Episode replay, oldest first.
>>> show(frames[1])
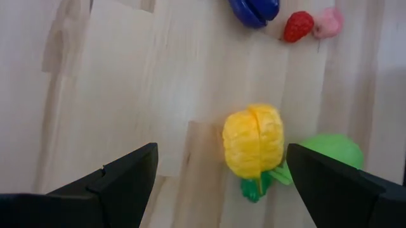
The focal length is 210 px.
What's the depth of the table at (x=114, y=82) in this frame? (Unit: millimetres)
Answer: around 162 millimetres
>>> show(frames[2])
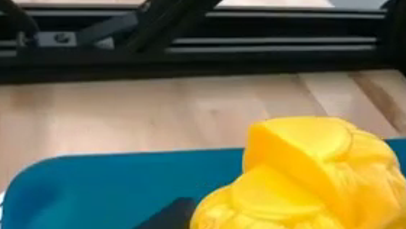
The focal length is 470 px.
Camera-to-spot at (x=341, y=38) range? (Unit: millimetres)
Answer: around 376 millimetres
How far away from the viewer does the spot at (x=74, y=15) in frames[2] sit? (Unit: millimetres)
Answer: around 342 millimetres
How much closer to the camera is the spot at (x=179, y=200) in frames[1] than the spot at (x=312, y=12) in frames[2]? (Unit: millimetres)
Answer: 208 millimetres
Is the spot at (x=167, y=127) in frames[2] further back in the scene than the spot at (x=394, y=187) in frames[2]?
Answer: yes
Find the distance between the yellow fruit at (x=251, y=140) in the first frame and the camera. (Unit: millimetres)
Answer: around 155 millimetres
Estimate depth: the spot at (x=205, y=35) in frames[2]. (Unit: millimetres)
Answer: around 357 millimetres
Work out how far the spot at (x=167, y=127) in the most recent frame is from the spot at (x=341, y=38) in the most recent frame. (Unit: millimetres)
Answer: around 171 millimetres
